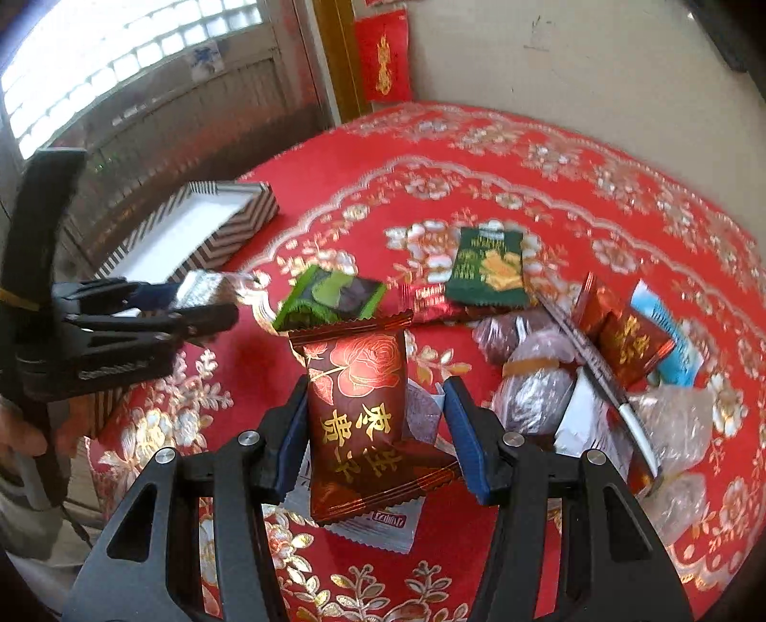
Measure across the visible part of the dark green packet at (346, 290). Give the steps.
Actual size ≈ 6.6 cm
Edges: (285, 300), (384, 284)
Size in the image = √((384 - 285)² + (300 - 284)²) = 100 px
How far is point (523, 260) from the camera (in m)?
0.21
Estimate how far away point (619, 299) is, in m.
0.13
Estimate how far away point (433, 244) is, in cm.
23.5
